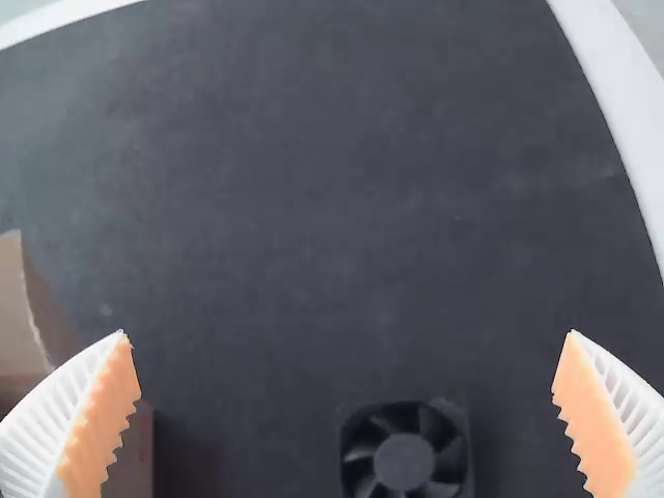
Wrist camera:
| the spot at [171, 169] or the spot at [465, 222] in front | The spot at [465, 222] |
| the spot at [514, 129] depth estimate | 56 centimetres |
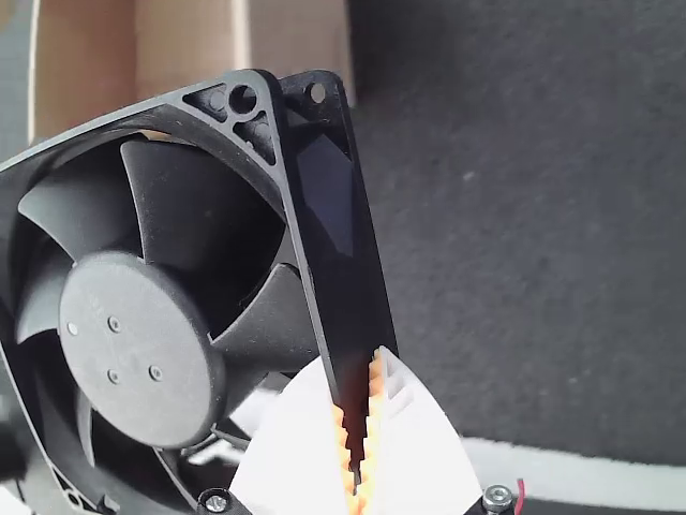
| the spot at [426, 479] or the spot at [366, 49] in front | The spot at [426, 479] |
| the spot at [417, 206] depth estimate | 28 centimetres |
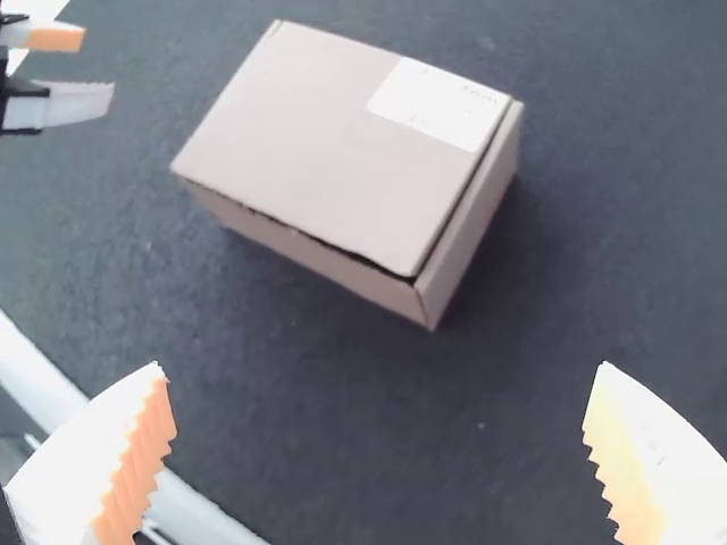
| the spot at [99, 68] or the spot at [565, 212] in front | The spot at [565, 212] |
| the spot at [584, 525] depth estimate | 35 centimetres |
